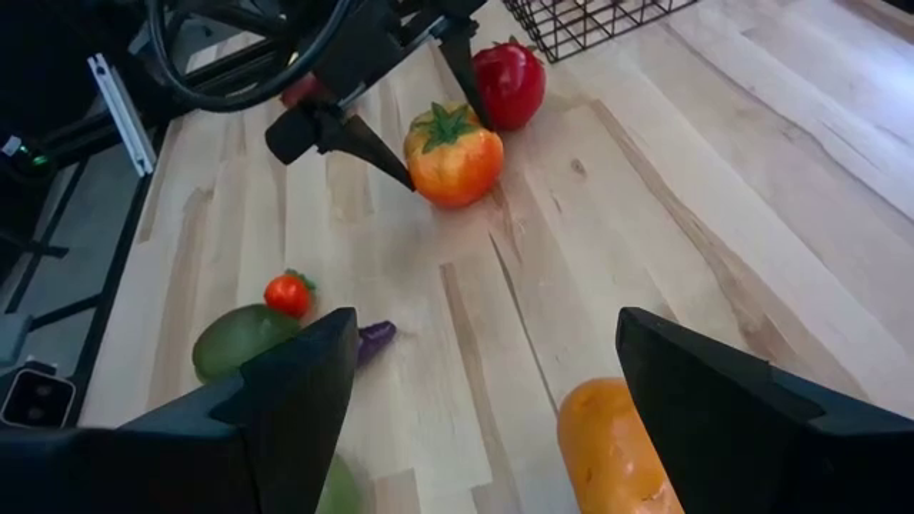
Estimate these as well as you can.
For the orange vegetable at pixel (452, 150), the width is 7.9cm.
